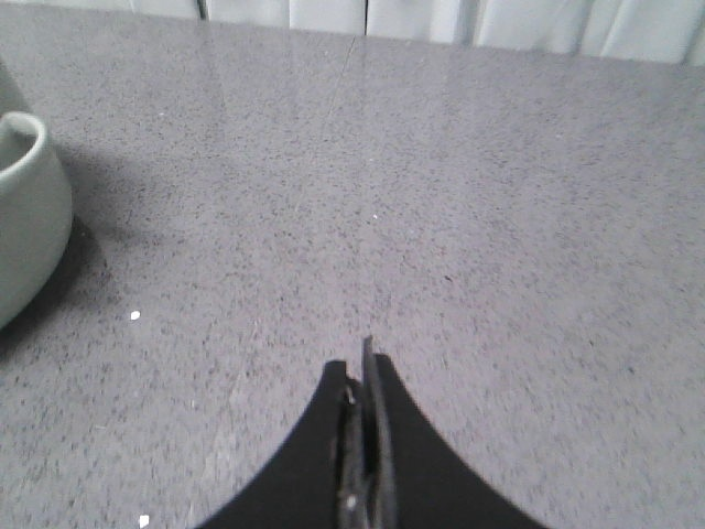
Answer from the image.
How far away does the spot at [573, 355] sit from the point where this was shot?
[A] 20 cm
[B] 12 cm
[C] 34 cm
C
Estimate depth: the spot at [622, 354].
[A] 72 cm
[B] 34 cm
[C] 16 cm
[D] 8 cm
B
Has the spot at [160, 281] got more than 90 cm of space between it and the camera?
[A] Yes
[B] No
B
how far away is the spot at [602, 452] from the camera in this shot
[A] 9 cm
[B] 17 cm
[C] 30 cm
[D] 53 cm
C
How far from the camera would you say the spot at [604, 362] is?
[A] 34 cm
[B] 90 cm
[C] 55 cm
A
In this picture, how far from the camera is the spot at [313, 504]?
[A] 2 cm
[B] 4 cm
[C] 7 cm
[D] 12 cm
C
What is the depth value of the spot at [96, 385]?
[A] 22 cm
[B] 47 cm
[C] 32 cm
C
